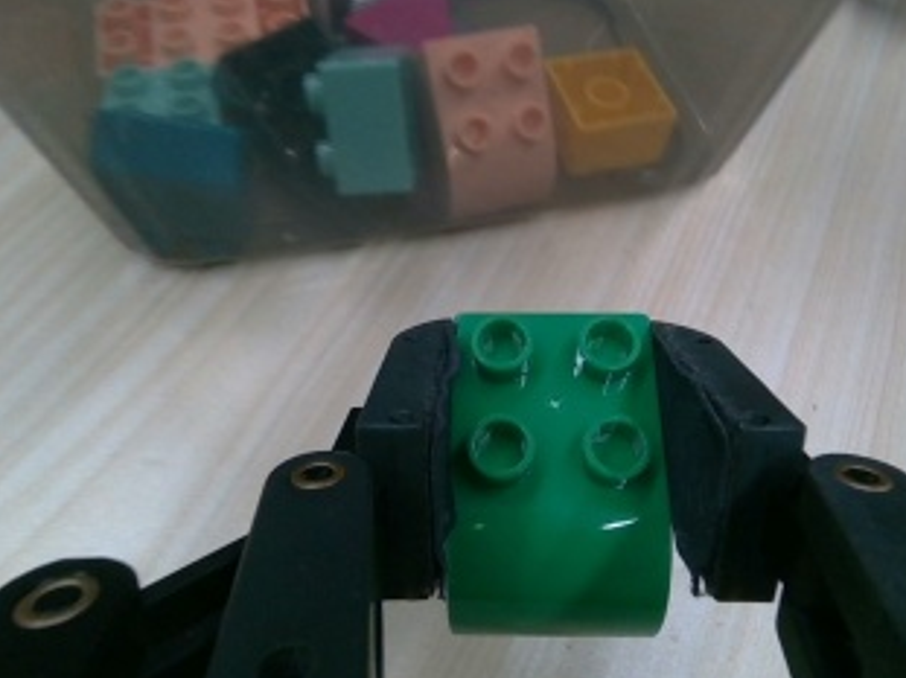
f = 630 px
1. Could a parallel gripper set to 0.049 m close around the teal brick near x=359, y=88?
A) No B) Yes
B
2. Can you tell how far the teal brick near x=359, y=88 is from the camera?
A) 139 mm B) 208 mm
A
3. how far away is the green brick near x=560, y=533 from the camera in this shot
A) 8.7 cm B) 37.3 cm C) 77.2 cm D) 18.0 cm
A
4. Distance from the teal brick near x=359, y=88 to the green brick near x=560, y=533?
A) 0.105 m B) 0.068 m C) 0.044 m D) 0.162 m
A
